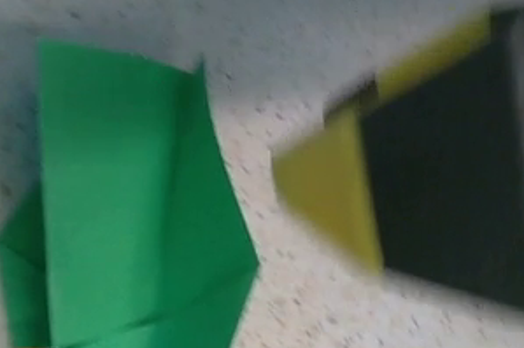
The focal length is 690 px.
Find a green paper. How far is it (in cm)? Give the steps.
Pixel: (125, 257)
Opposite edges: (5, 285), (232, 336)
Size in pixels = sqrt((232 - 5)^2 + (336 - 285)^2) = 233 px
Actual size ≈ 7.7 cm
Depth = focal length * actual size / size in pixels = 690 * 7.7 / 233 = 22.8 cm
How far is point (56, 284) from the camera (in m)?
0.22
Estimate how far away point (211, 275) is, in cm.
24.0
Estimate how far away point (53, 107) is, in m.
0.22
